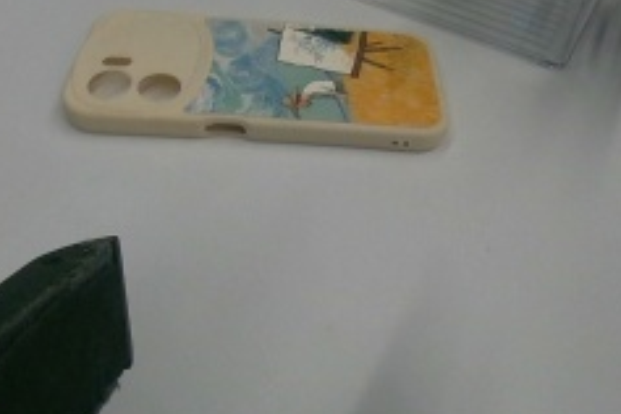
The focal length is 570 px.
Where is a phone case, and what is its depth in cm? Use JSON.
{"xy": [182, 74], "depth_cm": 26.2}
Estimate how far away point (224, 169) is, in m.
0.243
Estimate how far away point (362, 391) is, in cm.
19.0
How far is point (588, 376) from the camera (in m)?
0.203
